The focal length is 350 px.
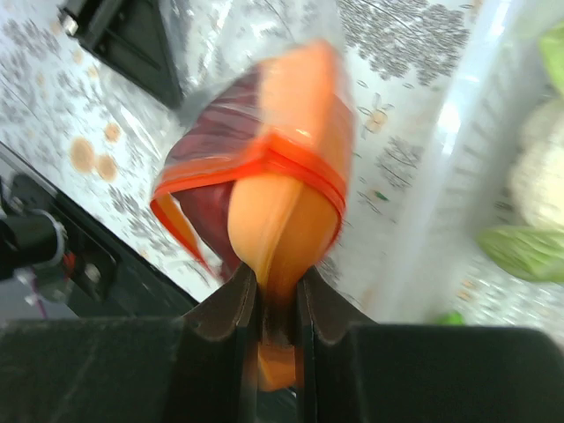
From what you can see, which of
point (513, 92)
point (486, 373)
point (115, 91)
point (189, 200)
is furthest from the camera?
point (115, 91)

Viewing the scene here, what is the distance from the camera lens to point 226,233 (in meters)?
0.131

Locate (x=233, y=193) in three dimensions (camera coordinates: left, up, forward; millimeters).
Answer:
(17, 8, 121)

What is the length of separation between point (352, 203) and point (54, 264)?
35.4cm

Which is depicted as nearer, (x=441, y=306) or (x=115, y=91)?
(x=441, y=306)

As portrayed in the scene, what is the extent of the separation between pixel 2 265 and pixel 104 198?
0.111 m

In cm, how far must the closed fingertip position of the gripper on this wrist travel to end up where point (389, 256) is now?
14.0

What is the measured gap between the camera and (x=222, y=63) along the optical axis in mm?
297

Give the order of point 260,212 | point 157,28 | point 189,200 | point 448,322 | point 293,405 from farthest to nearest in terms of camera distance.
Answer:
point 293,405 → point 157,28 → point 448,322 → point 189,200 → point 260,212

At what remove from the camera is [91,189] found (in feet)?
1.256

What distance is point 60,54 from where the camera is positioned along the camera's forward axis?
1.231ft

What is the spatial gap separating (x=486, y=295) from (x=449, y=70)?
0.156m

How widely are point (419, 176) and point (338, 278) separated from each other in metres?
0.101

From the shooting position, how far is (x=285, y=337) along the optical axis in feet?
0.402

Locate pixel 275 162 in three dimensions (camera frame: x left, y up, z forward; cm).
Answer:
(0.2, 1.7, 11.4)

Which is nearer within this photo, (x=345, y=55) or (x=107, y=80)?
(x=345, y=55)

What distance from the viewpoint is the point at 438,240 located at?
247mm

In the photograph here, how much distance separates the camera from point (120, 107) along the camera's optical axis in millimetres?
350

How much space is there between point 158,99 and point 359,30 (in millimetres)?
177

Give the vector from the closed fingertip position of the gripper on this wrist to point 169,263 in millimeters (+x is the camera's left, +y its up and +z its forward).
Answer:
(113, -30, 202)

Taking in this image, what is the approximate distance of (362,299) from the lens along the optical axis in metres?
0.275

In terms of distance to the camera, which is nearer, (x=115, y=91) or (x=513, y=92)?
(x=513, y=92)

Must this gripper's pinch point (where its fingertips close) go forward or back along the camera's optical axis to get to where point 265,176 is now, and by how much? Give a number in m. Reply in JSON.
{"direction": "back", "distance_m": 0.035}

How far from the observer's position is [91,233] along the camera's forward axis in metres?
0.394

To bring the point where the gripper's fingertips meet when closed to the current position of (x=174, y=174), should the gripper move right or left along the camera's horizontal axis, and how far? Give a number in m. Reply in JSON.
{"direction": "left", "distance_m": 0.043}

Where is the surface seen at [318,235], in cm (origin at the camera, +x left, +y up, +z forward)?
(-1.3, -0.7, 12.0)

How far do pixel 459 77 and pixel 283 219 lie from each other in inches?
7.44
